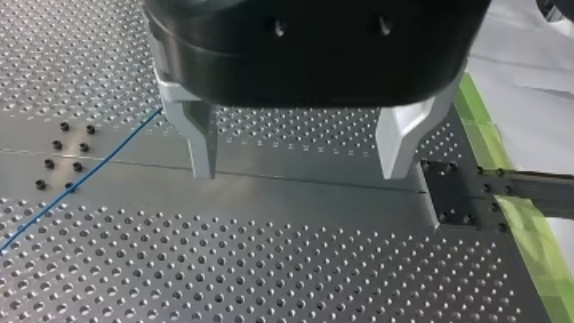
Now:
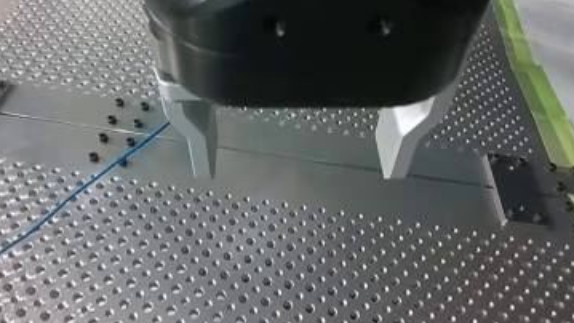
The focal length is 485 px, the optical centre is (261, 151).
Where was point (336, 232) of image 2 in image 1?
[283, 245]
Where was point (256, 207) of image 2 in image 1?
[206, 225]
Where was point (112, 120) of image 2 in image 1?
[58, 145]
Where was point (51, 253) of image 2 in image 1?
[2, 285]
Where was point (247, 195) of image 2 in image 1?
[196, 214]
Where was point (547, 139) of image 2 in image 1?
[474, 144]
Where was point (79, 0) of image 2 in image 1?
[18, 21]
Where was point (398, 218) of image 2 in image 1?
[341, 227]
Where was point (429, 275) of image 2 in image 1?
[370, 280]
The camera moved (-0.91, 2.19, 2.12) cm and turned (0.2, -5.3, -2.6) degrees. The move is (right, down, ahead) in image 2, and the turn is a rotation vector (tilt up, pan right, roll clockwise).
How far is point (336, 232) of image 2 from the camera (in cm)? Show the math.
Match in image 1: (283, 245)
Lens distortion: small
Without the rotation = (283, 245) rotated by (-0.2, 5.3, 2.6) degrees = (324, 249)
Shift in y = 249 - 232 = 17 px
Pixels from centre = 249 - 151 = 98 px
Depth = (focal length · move down - pixels from centre · move ahead) / shift = (485 · 2.19 - 98 · 2.12) / 17 = (1062.15 - 207.76) / 17 = 854.39 / 17 = 50.3 cm
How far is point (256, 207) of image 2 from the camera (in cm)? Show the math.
Match in image 1: (206, 225)
Lens distortion: small
Without the rotation = (206, 225) rotated by (-0.2, 5.3, 2.6) degrees = (248, 225)
Shift in y = 225 - 207 = 18 px
Pixels from centre = 225 - 151 = 74 px
Depth = (focal length · move down - pixels from centre · move ahead) / shift = (485 · 2.19 - 74 · 2.12) / 18 = (1062.15 - 156.88) / 18 = 905.27 / 18 = 50.3 cm
